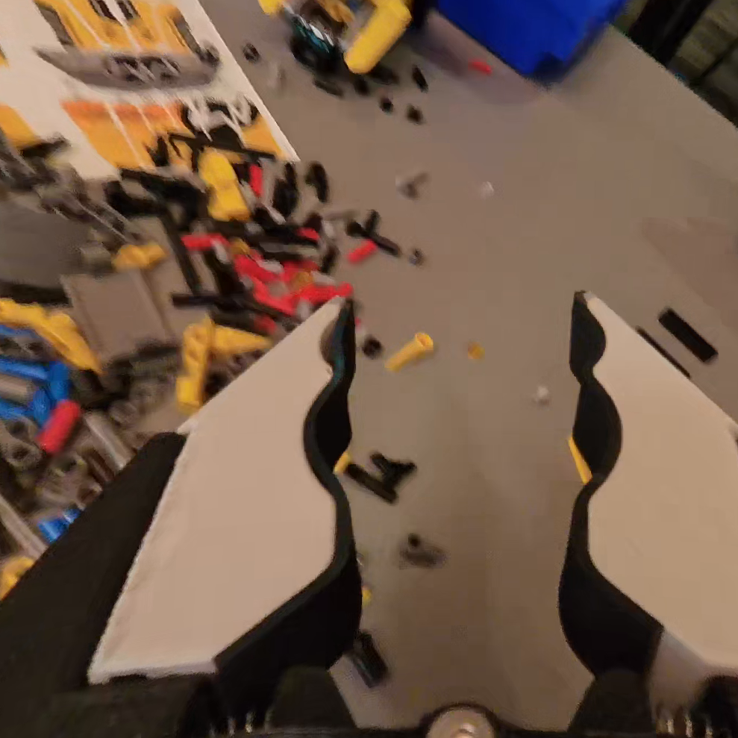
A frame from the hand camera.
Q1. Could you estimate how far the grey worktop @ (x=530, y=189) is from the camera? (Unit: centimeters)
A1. 35.7

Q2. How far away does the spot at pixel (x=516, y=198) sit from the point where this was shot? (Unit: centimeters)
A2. 34.8

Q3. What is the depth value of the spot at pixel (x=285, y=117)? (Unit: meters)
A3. 0.318

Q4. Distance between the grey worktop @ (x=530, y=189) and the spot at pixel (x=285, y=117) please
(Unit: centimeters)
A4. 14.7

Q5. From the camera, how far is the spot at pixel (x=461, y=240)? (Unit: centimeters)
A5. 31.2

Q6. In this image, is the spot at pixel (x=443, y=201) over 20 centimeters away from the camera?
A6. Yes.

